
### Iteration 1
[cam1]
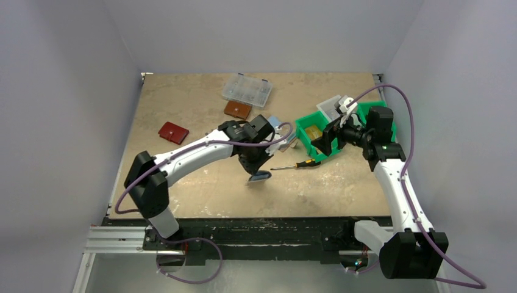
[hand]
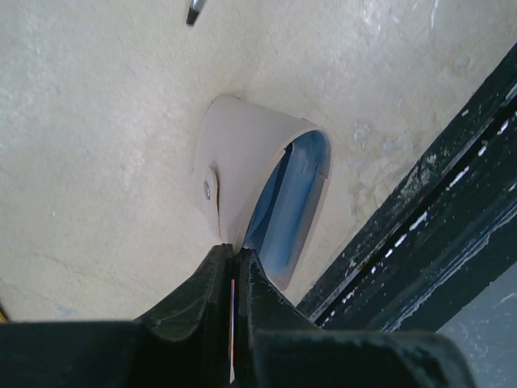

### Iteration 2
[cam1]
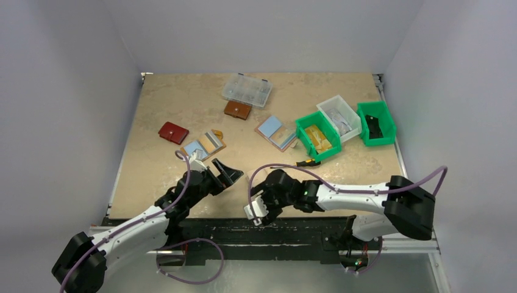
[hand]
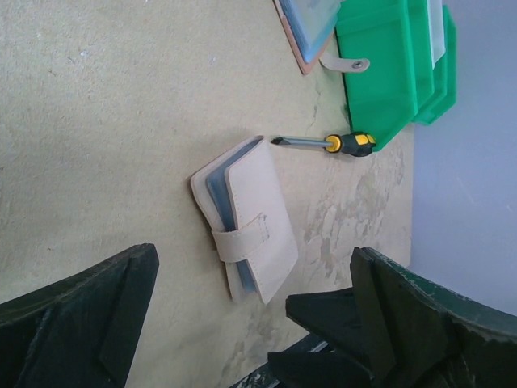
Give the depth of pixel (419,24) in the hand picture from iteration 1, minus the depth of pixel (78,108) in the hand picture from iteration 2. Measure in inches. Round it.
2 inches.

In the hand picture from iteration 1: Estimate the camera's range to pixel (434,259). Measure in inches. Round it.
About 12 inches.

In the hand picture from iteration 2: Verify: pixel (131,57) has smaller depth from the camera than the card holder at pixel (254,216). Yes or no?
Yes.

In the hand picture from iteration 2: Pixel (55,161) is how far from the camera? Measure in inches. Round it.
About 6 inches.

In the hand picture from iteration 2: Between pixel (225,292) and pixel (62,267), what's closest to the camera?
Pixel (62,267).

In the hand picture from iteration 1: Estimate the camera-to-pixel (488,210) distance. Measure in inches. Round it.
About 11 inches.

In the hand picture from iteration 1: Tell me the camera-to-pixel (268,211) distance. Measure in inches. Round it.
About 6 inches.

